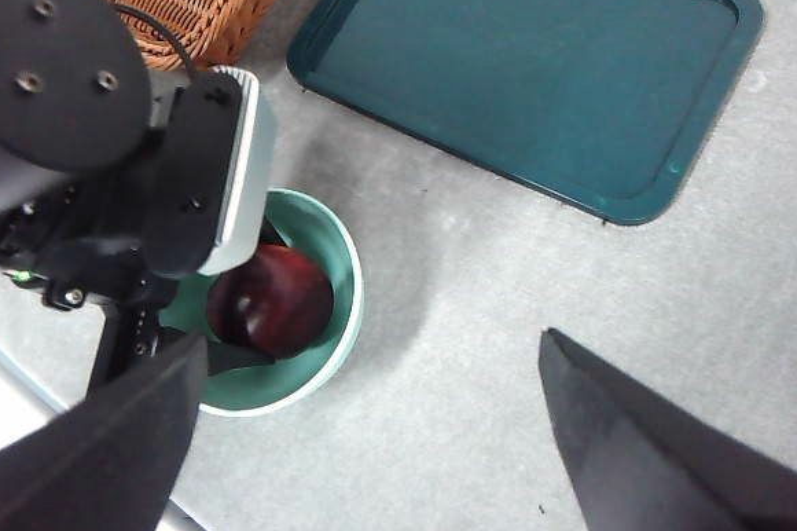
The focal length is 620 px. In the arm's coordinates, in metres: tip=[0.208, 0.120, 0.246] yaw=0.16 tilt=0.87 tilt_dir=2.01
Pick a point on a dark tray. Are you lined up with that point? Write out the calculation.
Dark tray: pixel (526, 54)
Where the gripper would land, going straight down: (504, 446)
Gap right in the picture ≈ 0.035 m
Gap up in the picture ≈ 0.226 m
Picture right, in the arm's axes = (cos(yaw), sin(yaw)) = (cos(0.16), sin(0.16)) = (0.987, 0.159)
Picture up, in the arm's axes = (-sin(yaw), cos(yaw)) = (-0.159, 0.987)
Move = gap right × picture right + gap up × picture up = 0.035 × (0.987, 0.159) + 0.226 × (-0.159, 0.987) = (-0.001, 0.229) m
Goal = tip + move = (0.208, 0.120) + (-0.001, 0.229) = (0.207, 0.349) m
Length of the move = √((-0.001)² + 0.229²) = 0.229 m
Lined up (within 0.02 m)? 0.229 ≥ 0.02, so no
